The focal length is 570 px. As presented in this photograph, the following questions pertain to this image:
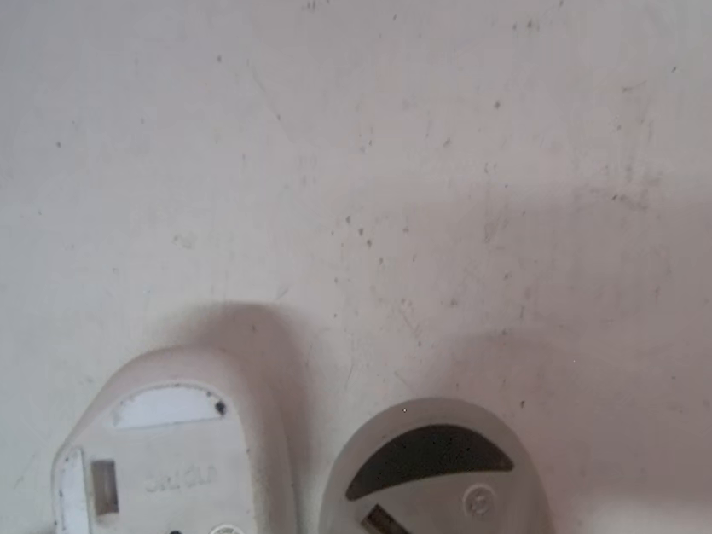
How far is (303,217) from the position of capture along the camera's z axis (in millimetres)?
224

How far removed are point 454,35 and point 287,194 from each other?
8.3 centimetres

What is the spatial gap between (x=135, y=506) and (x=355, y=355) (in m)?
0.08

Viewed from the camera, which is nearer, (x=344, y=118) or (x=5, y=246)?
(x=344, y=118)

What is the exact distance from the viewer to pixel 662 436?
0.17 metres

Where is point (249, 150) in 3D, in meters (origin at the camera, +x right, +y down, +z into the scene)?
(-0.037, -0.039, 0.236)

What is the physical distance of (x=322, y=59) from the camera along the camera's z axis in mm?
237

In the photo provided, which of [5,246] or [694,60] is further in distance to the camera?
[5,246]

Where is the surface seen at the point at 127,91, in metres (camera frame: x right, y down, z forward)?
(-0.085, -0.061, 0.256)

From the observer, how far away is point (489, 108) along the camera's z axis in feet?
0.70

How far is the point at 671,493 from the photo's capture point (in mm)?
166

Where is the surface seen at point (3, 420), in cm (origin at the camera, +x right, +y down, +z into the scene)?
(-13.0, 5.6, 23.8)

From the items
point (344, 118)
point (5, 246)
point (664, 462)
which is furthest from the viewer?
point (5, 246)

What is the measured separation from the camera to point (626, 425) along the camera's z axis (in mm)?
175

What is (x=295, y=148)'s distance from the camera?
0.23 m

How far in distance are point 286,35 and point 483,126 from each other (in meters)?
0.08

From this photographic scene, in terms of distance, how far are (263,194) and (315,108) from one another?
0.04 metres

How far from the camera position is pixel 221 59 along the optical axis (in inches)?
9.79

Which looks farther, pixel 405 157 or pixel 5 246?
pixel 5 246

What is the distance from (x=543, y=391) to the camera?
0.18m

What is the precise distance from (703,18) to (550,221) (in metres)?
0.09

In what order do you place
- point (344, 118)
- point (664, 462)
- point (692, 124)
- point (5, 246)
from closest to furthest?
1. point (664, 462)
2. point (692, 124)
3. point (344, 118)
4. point (5, 246)

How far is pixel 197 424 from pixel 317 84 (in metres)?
0.12
